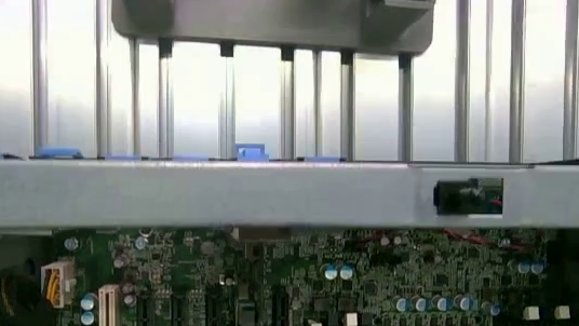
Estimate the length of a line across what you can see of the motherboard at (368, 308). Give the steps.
True size: about 30.3 cm
Opposite edges: (56, 325), (542, 299)
Size in the image = sqrt((542 - 56)^2 + (325 - 299)^2) = 487 px
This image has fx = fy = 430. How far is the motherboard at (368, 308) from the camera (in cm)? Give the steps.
Depth = focal length * true size / size in the image = 430 * 30.3 / 487 = 26.8 cm
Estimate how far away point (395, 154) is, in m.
0.284
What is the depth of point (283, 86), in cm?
27.9
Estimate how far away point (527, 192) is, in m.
0.114
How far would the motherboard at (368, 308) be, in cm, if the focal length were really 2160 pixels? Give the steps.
Depth = focal length * true size / size in the image = 2160 * 30.3 / 487 = 134.4 cm
